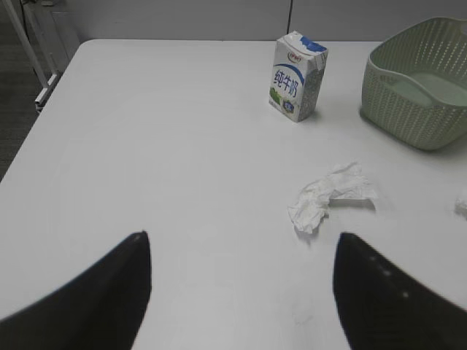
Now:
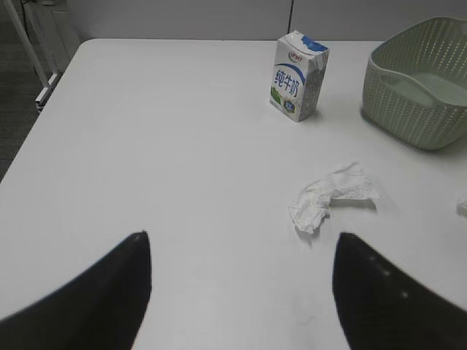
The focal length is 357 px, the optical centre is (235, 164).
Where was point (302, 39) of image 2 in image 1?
[301, 39]
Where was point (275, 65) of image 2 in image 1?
[274, 65]
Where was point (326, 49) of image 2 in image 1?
[325, 50]
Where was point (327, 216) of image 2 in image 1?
[327, 216]
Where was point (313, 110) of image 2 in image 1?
[312, 110]
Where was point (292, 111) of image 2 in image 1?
[291, 111]
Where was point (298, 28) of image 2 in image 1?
[297, 29]
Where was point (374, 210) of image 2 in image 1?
[373, 210]
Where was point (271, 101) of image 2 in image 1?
[270, 102]
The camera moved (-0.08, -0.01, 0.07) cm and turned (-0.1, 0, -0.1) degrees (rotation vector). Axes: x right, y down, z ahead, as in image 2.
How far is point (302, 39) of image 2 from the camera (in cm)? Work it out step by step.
In image 1: (301, 39)
Lens distortion: small
Corrected for the turn = (301, 39) rotated by (0.1, 0, 0.1) degrees = (301, 38)
Parallax in x = 301 - 302 = -1 px, too small to triangulate
Depth by eye ≈ 48.6 cm
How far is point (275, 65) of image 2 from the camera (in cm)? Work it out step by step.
In image 1: (274, 65)
Lens distortion: small
Corrected for the turn = (274, 65) rotated by (0.1, 0, 0.1) degrees = (274, 64)
Parallax in x = 274 - 275 = -1 px, too small to triangulate
Depth by eye ≈ 51.4 cm
